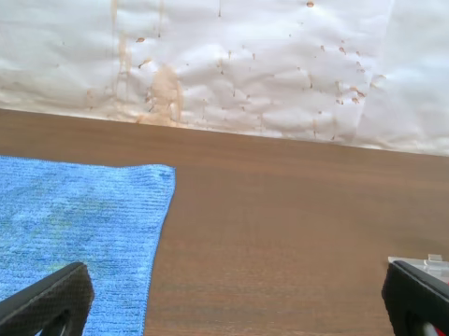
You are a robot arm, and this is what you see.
Should the end effector go left or right so it's aligned with the cloth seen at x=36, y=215? left
How much does the wrist need to advance for the fingertips to be even with the cloth in millimetres? 204 millimeters
